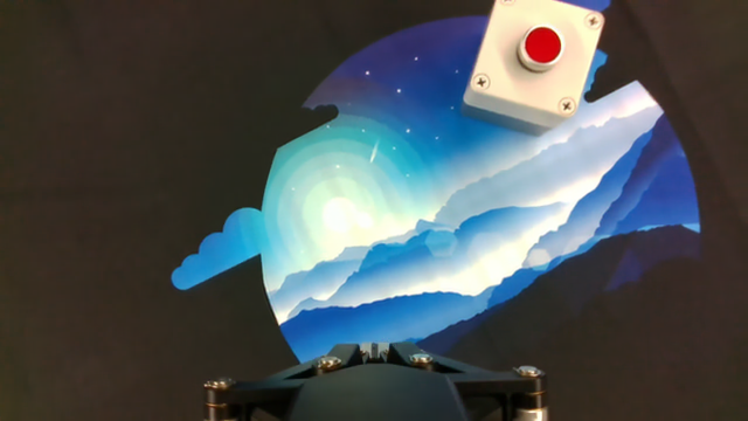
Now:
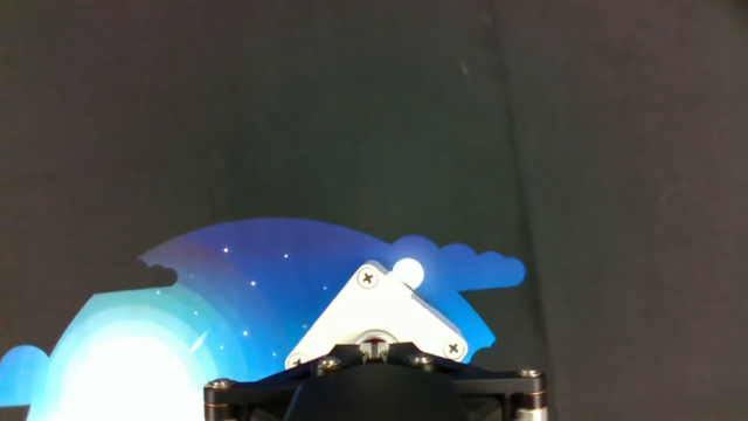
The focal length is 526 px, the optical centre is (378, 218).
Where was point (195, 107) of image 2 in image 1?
out of view
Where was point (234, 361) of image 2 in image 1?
[409, 156]
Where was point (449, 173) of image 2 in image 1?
out of view
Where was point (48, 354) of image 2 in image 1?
[260, 210]
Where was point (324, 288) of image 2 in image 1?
[458, 71]
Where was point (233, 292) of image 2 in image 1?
[387, 104]
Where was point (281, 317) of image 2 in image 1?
[432, 108]
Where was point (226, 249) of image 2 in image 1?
[367, 72]
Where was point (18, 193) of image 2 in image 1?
[185, 94]
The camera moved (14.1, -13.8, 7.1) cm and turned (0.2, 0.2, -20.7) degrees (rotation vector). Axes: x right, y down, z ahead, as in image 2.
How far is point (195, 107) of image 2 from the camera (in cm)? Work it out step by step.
Same point in image 1: out of view, so can't triangulate
Depth: about 37.7 cm
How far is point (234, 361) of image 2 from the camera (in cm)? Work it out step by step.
Same point in image 1: (409, 156)
Lens distortion: small
With the camera's turn undone = (409, 156) rotated by (-0.2, -0.2, 20.7) degrees = (427, 172)
Disparity in x = 427 - 234 = 193 px
Pixels from centre = 427 - 378 = 49 px
Depth = (focal length * move right - pixels from centre * move ahead) / disparity = (526 * 14.1 - 49 * 7.1) / 193 = (7416.6 - 347.9) / 193 = 7068.7 / 193 = 36.6 cm
